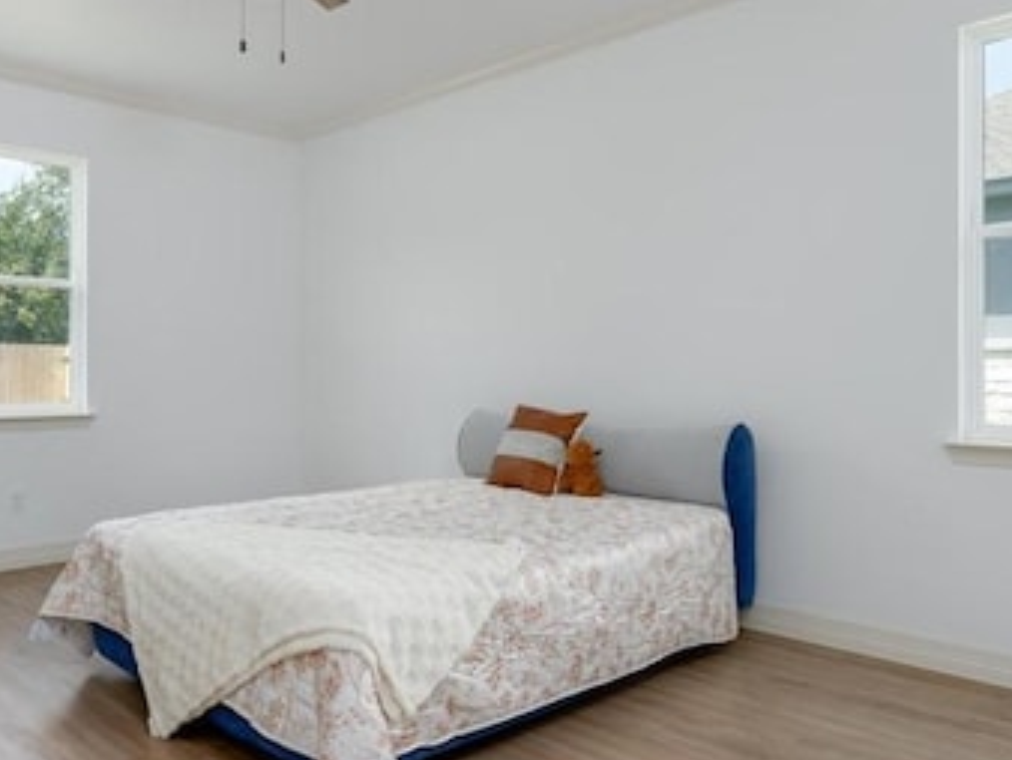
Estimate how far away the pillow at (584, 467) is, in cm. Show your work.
Edge pixels: (581, 436), (581, 496)
Actual size ≈ 26.7 cm
Apparent size = 496 - 436 = 60 px
Focal length ≈ 870 px
Depth = focal length * actual size / apparent size = 870 * 26.7 / 60 = 387.1 cm
